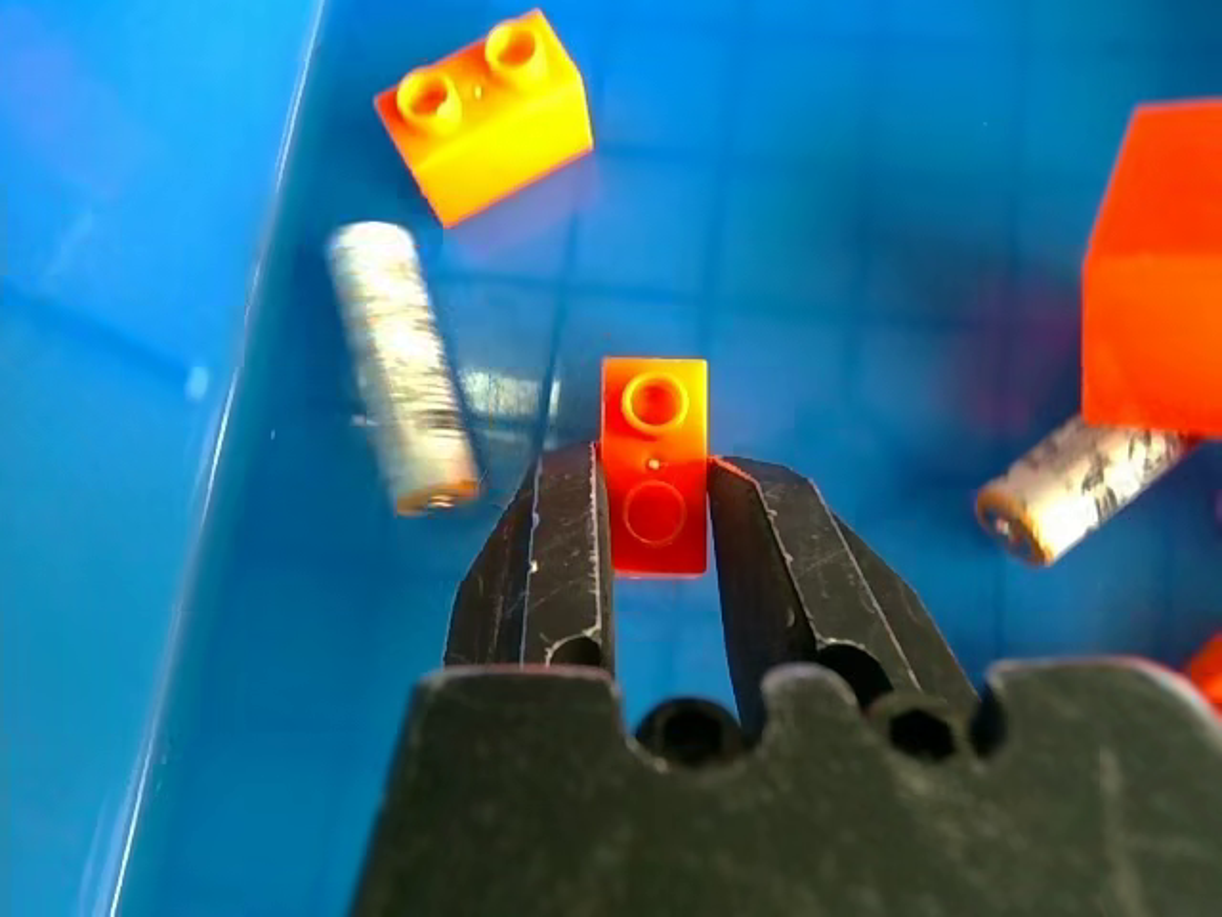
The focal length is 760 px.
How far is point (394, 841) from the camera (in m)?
0.049
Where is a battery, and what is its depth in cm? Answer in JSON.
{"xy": [422, 444], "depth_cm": 11.2}
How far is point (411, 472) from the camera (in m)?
0.111
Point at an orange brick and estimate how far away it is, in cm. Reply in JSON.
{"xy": [493, 115], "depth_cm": 11.4}
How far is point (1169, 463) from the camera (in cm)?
10.5
